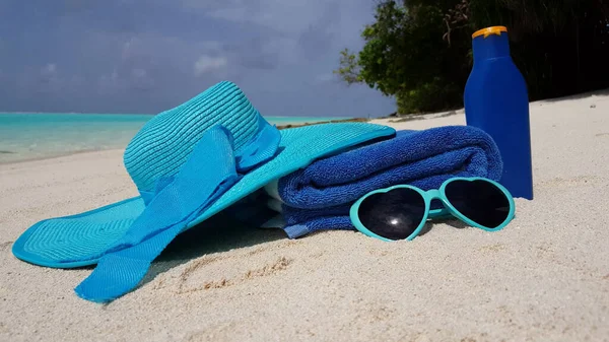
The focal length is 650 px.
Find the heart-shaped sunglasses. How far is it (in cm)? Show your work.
Position in the image: (417, 208)
Edges: (350, 216), (513, 200)
Size in the image = √((513 − 350)² + (216 − 200)²) = 164 px
True size ≈ 15.0 cm
Distance = focal length × true size / size in the image = 650 × 15.0 / 164 = 59.5 cm
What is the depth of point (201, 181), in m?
0.624
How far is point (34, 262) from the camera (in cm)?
63.9
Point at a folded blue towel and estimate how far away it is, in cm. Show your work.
Position in the image: (382, 171)
Edges: (282, 203), (491, 140)
Size in the image = √((491 − 282)² + (203 − 140)²) = 218 px
True size ≈ 20.9 cm
Distance = focal length × true size / size in the image = 650 × 20.9 / 218 = 62.3 cm
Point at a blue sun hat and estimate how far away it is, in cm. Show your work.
Position in the image: (180, 185)
Edges: (37, 264), (387, 127)
Size in the image = √((387 − 37)² + (264 − 127)²) = 376 px
True size ≈ 37.9 cm
Distance = focal length × true size / size in the image = 650 × 37.9 / 376 = 65.5 cm
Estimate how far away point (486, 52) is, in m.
0.660
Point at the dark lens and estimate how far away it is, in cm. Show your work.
Position in the image: (393, 213)
Edges: (359, 218), (424, 208)
Size in the image = √((424 − 359)² + (218 − 208)²) = 66 px
True size ≈ 6.0 cm
Distance = focal length × true size / size in the image = 650 × 6.0 / 66 = 59.1 cm
